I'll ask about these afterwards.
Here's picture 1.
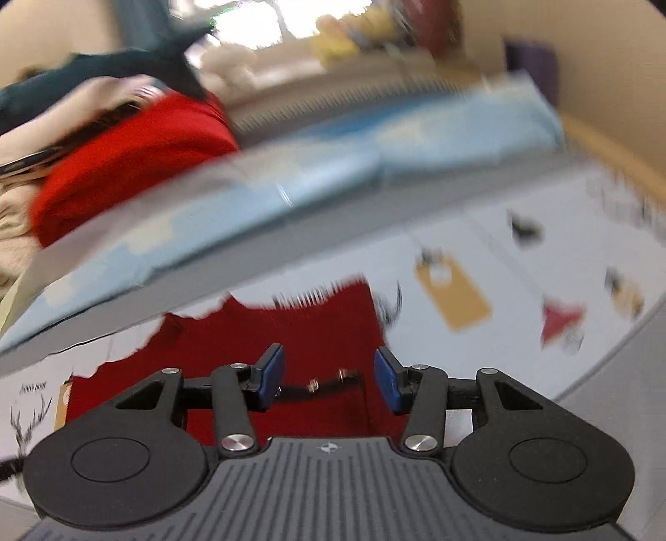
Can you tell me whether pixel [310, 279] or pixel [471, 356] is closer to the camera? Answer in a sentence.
In the depth comparison of pixel [310, 279] and pixel [471, 356], the closer one is pixel [471, 356].
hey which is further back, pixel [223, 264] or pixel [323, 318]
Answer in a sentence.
Between pixel [223, 264] and pixel [323, 318], the object deeper in the scene is pixel [223, 264].
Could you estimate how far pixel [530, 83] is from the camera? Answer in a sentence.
Looking through the camera, pixel [530, 83] is about 0.542 m away.
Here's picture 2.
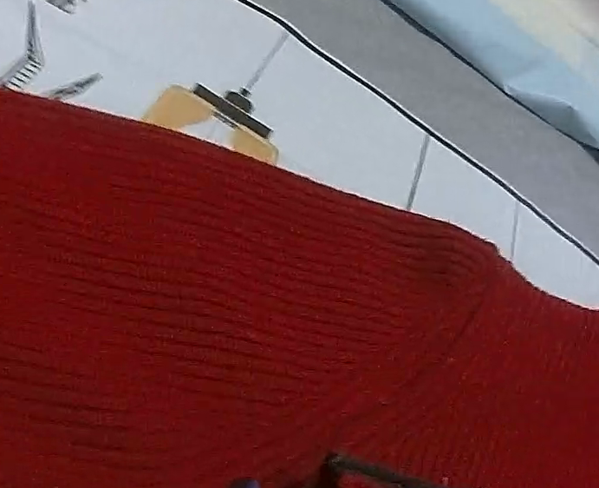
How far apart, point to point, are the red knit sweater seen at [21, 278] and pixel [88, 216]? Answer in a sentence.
The estimated distance from pixel [88, 216] to the red knit sweater seen at [21, 278] is 0.032 m.
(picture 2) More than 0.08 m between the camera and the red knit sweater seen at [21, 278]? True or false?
true
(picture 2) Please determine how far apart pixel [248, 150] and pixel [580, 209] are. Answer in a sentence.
The real-world distance between pixel [248, 150] and pixel [580, 209] is approximately 0.237 m.
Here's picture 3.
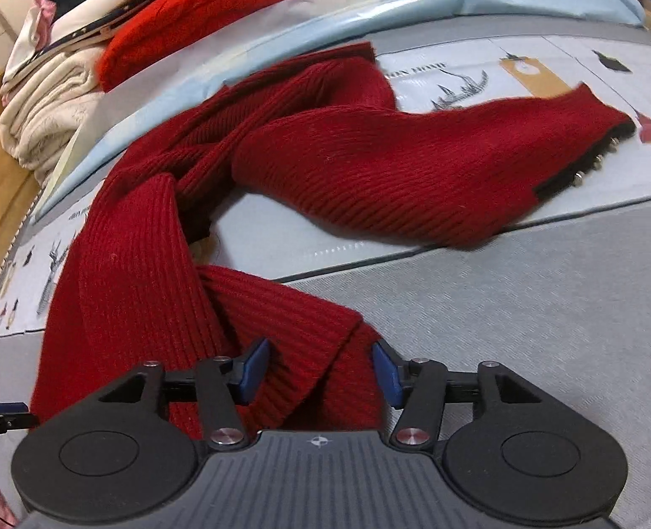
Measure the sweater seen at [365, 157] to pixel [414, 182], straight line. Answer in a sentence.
Measured point to point, the sweater seen at [365, 157] and pixel [414, 182] are 0.041 m apart.
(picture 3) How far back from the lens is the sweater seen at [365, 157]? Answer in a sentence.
Measured from the camera, the sweater seen at [365, 157] is 0.200 m away.
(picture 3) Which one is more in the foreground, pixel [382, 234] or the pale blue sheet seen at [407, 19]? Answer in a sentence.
Between pixel [382, 234] and the pale blue sheet seen at [407, 19], the lens is nearest to pixel [382, 234].
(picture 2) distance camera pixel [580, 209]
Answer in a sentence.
Pixel [580, 209] has a depth from the camera of 0.396 m.
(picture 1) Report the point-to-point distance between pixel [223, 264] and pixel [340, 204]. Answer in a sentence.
The direct distance between pixel [223, 264] and pixel [340, 204] works out to 0.219 m.
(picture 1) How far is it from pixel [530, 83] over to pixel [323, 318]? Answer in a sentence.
Pixel [323, 318] lies at a distance from pixel [530, 83] of about 0.764 m.
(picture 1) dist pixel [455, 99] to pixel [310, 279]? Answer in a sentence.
Going straight from pixel [455, 99] to pixel [310, 279] covers 0.573 m.
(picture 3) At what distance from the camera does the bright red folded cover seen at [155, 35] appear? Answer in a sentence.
The distance between the lens and the bright red folded cover seen at [155, 35] is 0.477 m.
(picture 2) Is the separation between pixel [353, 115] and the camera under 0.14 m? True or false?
false
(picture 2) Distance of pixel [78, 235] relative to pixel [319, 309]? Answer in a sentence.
As the crow flies, pixel [319, 309] to pixel [78, 235] is 0.089 m.
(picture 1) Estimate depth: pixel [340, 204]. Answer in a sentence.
Pixel [340, 204] lies at roughly 0.520 m from the camera.
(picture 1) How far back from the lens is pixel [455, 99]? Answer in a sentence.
Relative to the camera, pixel [455, 99] sits at a depth of 0.610 m.
